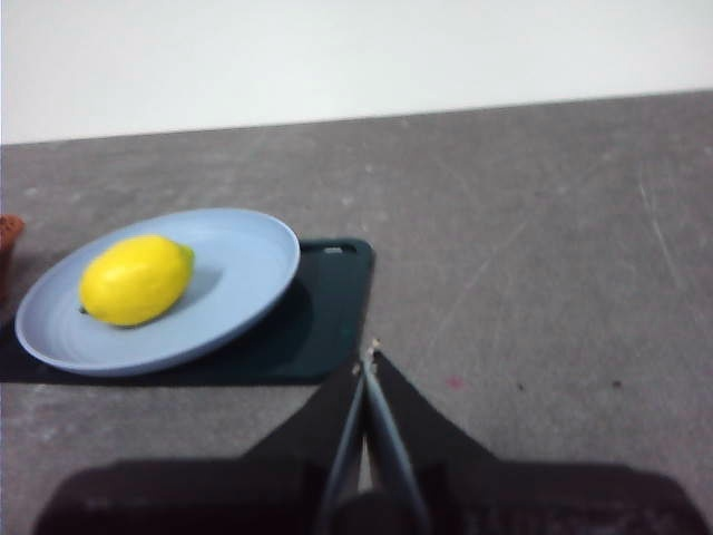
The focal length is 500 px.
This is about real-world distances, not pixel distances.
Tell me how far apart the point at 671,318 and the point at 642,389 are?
70mm

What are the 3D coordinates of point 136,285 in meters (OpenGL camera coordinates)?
(-0.152, -0.013, -0.336)

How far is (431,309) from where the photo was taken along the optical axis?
358 mm

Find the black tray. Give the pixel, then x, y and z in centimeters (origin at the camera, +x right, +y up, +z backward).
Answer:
(323, 312), at (-3.0, -3.4, -36.1)

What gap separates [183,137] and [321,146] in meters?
0.235

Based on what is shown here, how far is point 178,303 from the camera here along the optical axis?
37.7 cm

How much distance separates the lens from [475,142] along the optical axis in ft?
2.028

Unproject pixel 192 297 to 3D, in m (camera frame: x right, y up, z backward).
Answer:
(-0.132, -0.024, -0.383)

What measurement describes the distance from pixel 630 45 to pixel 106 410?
73.4 centimetres

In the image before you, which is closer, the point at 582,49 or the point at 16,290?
the point at 16,290

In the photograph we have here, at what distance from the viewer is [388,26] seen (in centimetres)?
68.0

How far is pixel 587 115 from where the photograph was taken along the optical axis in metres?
0.655

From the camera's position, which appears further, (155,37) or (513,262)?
(155,37)

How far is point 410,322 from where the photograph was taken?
0.349 m

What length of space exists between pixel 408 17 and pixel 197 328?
523 millimetres

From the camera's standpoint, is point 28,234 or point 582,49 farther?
point 582,49

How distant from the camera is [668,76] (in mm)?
691

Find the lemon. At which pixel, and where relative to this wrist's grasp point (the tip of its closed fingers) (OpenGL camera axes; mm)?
(136,279), offset (-153, 21, -212)

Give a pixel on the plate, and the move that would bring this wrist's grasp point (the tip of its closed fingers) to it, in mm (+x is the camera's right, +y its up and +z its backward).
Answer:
(240, 262), offset (-103, 32, -287)

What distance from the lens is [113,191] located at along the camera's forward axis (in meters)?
0.602
